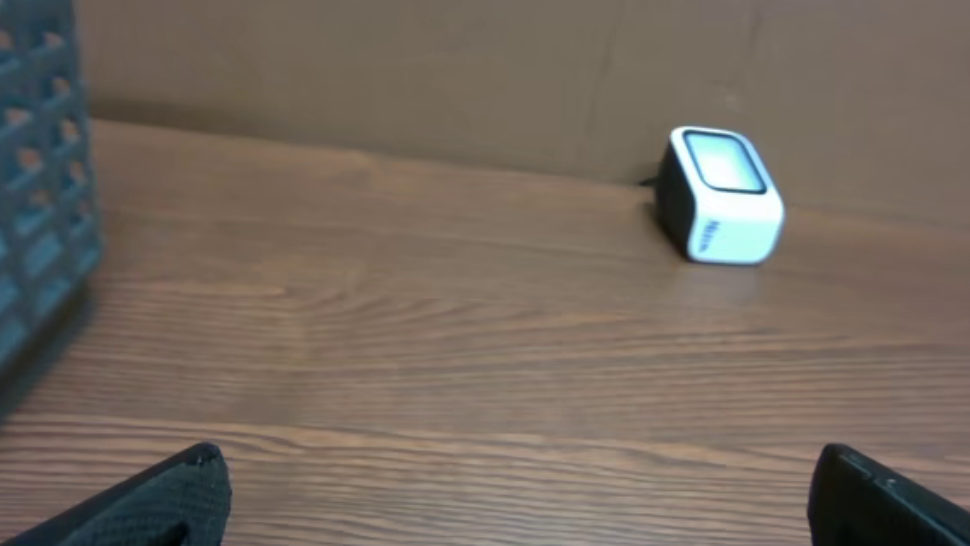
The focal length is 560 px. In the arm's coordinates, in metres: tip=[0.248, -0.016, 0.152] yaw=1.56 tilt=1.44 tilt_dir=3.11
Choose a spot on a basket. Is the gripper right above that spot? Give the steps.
Basket: at (31, 241)
Spot straight below the gripper: below the image
Gap right in the image ≈ -0.208 m
Gap up in the image ≈ 0.159 m
Image right, in the arm's axes = (cos(yaw), sin(yaw)) = (cos(1.56), sin(1.56)) = (0.011, 1.000)
Image up, in the arm's axes = (-sin(yaw), cos(yaw)) = (-1.000, 0.011)
Move = gap right * image right + gap up * image up = -0.208 * (0.011, 1.000) + 0.159 * (-1.000, 0.011) = (-0.161, -0.206) m
Target = tip + move = (0.248, -0.016) + (-0.161, -0.206) = (0.087, -0.222) m
Length of the move = sqrt((-0.161)^2 + (-0.206)^2) = 0.261 m
Lined up (within 0.02 m)? 0.261 >= 0.02, so no
